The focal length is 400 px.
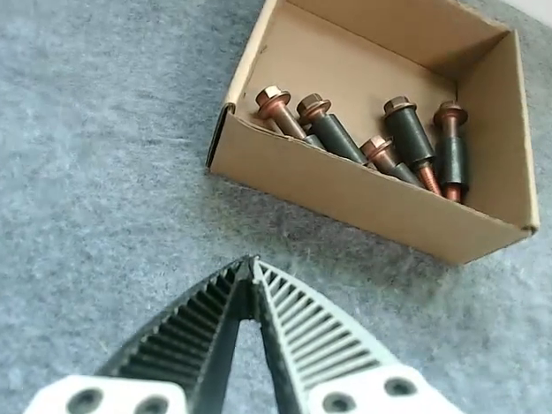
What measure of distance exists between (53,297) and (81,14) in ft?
0.50

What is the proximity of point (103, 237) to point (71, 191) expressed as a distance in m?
0.03

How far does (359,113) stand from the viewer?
0.24 meters

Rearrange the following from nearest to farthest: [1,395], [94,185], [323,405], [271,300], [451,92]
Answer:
[323,405] < [271,300] < [1,395] < [94,185] < [451,92]

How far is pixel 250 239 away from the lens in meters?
0.19

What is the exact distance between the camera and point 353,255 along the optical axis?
7.93 inches

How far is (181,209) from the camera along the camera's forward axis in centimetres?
18.5

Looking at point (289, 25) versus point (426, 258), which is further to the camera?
point (289, 25)

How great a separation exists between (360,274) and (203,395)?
129 millimetres

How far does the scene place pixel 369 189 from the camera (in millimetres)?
176

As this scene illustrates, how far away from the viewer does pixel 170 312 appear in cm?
9.9

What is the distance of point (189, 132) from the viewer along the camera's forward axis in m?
0.20

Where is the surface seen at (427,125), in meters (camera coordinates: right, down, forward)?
(0.098, -0.052, 0.256)

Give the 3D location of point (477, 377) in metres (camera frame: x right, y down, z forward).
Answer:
(0.097, 0.082, 0.192)

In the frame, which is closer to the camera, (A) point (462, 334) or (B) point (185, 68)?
(A) point (462, 334)

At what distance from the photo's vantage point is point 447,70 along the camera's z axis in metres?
0.28

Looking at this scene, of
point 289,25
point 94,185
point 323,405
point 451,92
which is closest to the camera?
point 323,405

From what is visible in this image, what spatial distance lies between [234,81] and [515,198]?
0.468 ft

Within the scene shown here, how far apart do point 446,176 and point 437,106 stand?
68mm

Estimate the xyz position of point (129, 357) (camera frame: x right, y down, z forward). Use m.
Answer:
(-0.031, 0.032, 0.084)

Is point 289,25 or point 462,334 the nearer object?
point 462,334

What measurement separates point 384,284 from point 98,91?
17.2 centimetres

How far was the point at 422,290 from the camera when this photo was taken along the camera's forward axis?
204 mm
